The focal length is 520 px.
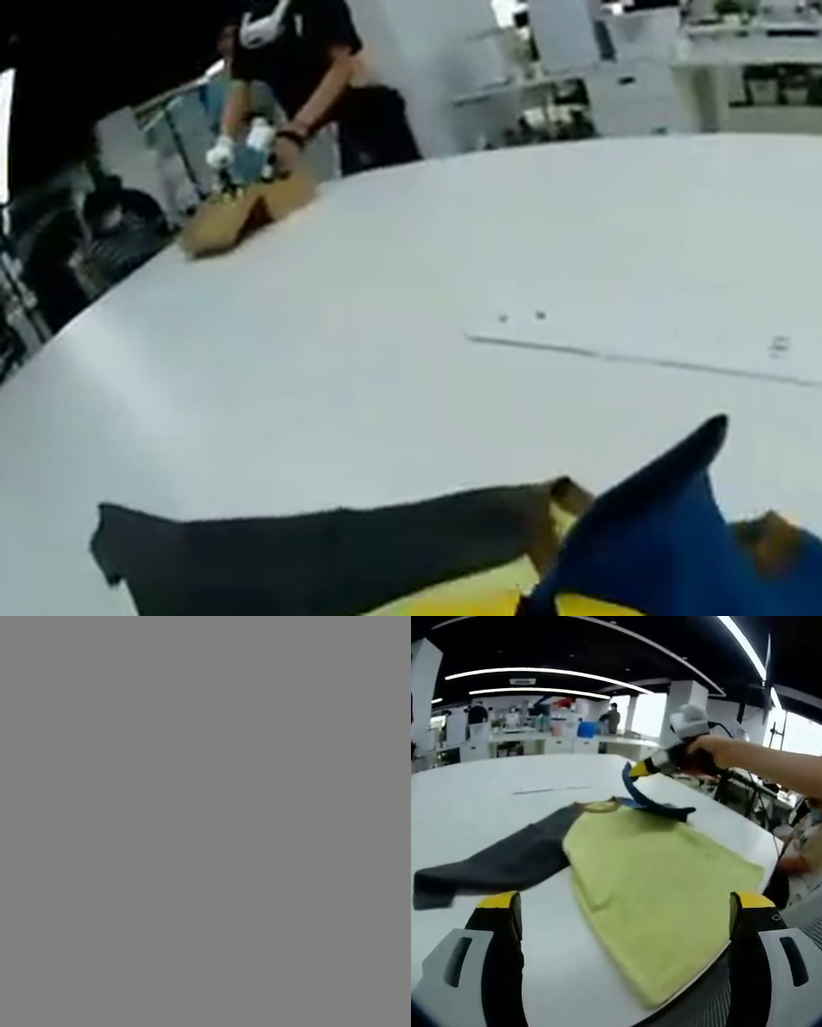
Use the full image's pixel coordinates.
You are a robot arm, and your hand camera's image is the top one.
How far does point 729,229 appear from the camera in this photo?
43.7 centimetres

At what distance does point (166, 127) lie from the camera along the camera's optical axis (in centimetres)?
462.5

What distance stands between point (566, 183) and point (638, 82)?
5.368 ft

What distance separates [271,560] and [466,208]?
57.4 centimetres

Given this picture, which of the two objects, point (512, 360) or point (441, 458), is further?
point (512, 360)

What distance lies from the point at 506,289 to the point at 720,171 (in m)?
0.347

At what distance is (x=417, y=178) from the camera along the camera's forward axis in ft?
3.447

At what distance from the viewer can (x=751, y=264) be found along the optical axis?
0.376m

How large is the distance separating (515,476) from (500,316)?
0.187 m

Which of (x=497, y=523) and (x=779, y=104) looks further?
(x=779, y=104)

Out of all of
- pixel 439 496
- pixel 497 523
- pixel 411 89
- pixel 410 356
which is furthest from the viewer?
pixel 411 89

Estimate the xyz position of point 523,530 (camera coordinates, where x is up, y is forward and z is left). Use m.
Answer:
(-0.118, 0.255, -0.056)

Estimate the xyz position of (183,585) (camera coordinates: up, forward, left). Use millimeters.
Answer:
(-188, 311, 173)

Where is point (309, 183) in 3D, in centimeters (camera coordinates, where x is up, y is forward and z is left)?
(31.0, 127.6, 26.4)

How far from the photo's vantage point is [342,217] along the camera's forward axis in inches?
38.63

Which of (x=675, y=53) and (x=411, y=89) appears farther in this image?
(x=411, y=89)

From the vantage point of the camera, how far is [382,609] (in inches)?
9.50

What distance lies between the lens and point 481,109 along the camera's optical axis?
281.3 cm

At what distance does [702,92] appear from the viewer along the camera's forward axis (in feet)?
7.003

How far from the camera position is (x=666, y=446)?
263 millimetres

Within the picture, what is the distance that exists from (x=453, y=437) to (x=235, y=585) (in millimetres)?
182

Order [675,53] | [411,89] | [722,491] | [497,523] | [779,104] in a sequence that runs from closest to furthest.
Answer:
1. [722,491]
2. [497,523]
3. [675,53]
4. [411,89]
5. [779,104]

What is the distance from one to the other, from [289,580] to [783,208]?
558mm
